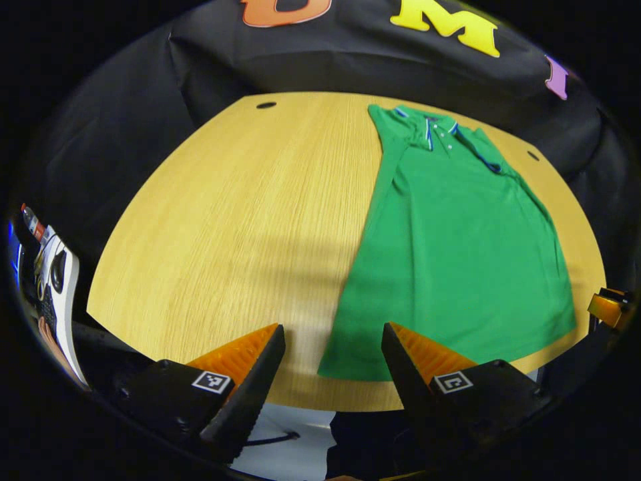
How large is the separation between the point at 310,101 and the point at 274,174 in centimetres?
36.4

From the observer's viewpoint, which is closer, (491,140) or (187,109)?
(491,140)

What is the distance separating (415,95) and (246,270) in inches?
26.85

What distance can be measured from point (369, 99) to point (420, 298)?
591 mm

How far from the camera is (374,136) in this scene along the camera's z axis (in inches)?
13.32

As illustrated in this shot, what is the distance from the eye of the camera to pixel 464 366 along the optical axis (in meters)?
0.069

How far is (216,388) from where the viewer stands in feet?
0.185

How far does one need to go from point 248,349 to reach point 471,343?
0.642 ft

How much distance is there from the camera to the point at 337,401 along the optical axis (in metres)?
0.136

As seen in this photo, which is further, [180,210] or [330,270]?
[180,210]

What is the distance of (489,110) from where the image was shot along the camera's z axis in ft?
1.315

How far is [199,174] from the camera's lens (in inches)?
11.63

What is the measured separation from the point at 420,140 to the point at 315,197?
24.1 cm

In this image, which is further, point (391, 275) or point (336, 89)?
point (336, 89)

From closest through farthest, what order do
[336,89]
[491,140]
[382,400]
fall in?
[382,400]
[491,140]
[336,89]

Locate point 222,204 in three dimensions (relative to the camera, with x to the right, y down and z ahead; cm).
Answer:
(-12.9, -5.3, 25.6)

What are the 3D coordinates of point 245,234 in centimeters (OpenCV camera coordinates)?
(-8.5, -0.7, 23.0)

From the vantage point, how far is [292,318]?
18.0 centimetres

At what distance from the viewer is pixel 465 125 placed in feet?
1.324

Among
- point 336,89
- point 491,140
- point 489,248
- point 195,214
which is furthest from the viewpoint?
point 336,89

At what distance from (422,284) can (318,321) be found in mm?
107

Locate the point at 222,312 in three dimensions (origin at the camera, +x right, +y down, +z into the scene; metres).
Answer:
(-0.098, 0.079, 0.184)

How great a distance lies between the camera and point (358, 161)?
295 millimetres
